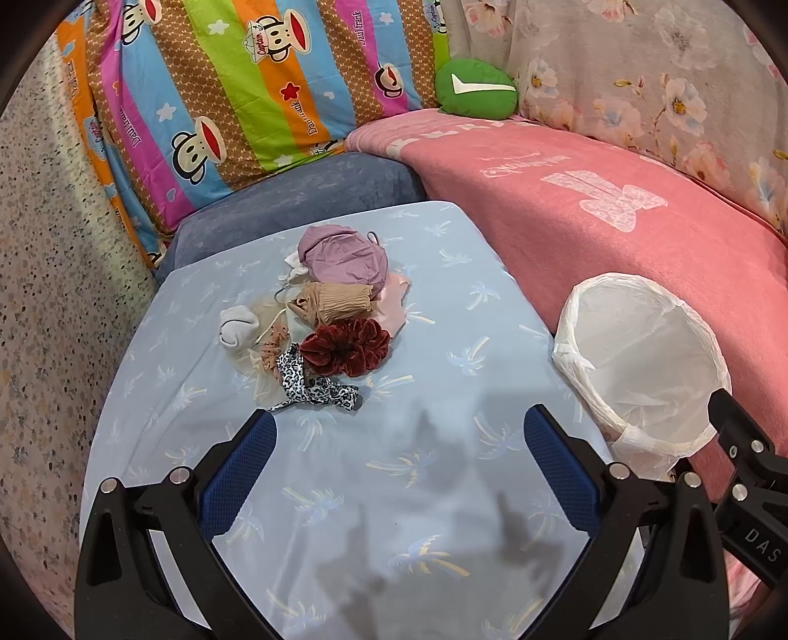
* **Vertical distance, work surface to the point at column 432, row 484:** 0.0 centimeters
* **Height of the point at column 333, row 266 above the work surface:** 6.5 centimeters
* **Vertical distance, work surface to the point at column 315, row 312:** 6.8 centimeters
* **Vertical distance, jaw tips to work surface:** 13.2 centimeters
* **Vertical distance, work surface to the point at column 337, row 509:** 0.0 centimeters
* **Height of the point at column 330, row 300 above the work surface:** 7.5 centimeters
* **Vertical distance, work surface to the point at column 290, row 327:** 3.5 centimeters
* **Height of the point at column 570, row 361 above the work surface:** 1.8 centimeters
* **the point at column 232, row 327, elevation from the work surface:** 4.3 centimeters
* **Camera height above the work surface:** 24.9 centimeters
